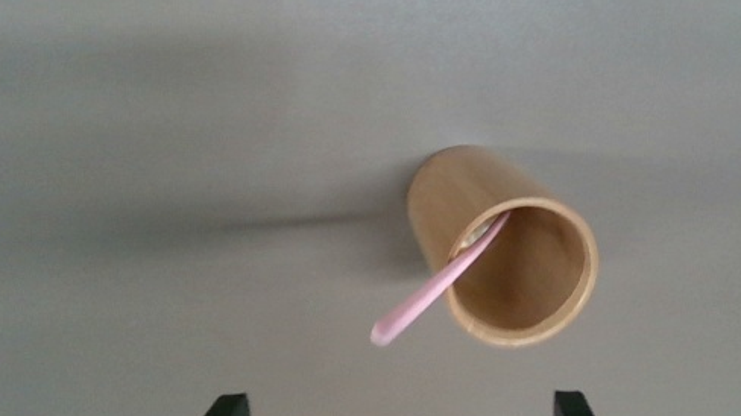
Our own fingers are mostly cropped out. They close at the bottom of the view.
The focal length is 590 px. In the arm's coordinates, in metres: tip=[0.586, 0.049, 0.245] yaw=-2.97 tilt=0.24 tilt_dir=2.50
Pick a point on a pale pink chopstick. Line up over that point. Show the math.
Pale pink chopstick: pixel (431, 293)
Spot straight below the gripper: (360, 184)
Error right in the image ≈ 0.021 m
Error up in the image ≈ -0.003 m
Image right, in the arm's axes = (cos(yaw), sin(yaw)) = (cos(-2.97), sin(-2.97)) = (-0.985, -0.171)
Image up, in the arm's axes = (-sin(yaw), cos(yaw)) = (0.171, -0.985)
Move = error right * image right + error up * image up = 0.021 * (-0.985, -0.171) + (-0.003) * (0.171, -0.985) = (-0.021, -0.001) m
Target = tip + move = (0.586, 0.049) + (-0.021, -0.001) = (0.565, 0.048) m
Length of the move = sqrt((-0.021)^2 + (-0.001)^2) = 0.021 m
Lined up before moving (within 0.02 m)? 0.021 >= 0.02, so no
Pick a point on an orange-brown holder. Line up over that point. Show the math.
Orange-brown holder: pixel (517, 267)
Spot straight below the gripper: (360, 184)
Error right in the image ≈ 0.090 m
Error up in the image ≈ -0.042 m
Image right, in the arm's axes = (cos(yaw), sin(yaw)) = (cos(-2.97), sin(-2.97)) = (-0.985, -0.171)
Image up, in the arm's axes = (-sin(yaw), cos(yaw)) = (0.171, -0.985)
Move = error right * image right + error up * image up = 0.090 * (-0.985, -0.171) + (-0.042) * (0.171, -0.985) = (-0.096, 0.026) m
Target = tip + move = (0.586, 0.049) + (-0.096, 0.026) = (0.490, 0.075) m
Length of the move = sqrt((-0.096)^2 + 0.026^2) = 0.099 m
Lined up before moving (within 0.02 m)? 0.099 >= 0.02, so no
